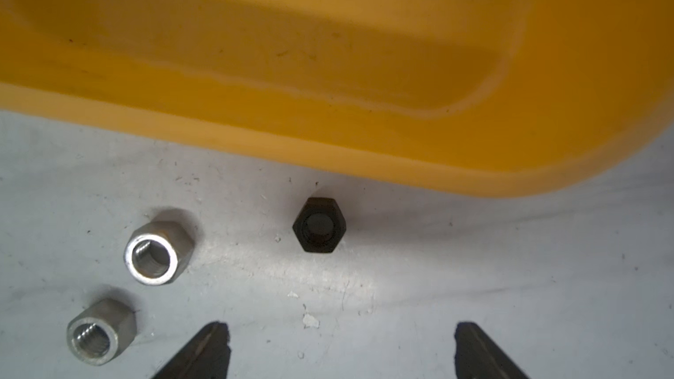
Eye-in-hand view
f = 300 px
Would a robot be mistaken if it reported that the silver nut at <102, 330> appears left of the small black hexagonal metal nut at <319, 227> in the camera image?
No.
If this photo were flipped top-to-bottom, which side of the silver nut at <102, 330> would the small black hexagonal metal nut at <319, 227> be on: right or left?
Right.
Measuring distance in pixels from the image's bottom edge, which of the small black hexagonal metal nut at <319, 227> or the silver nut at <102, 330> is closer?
The silver nut.
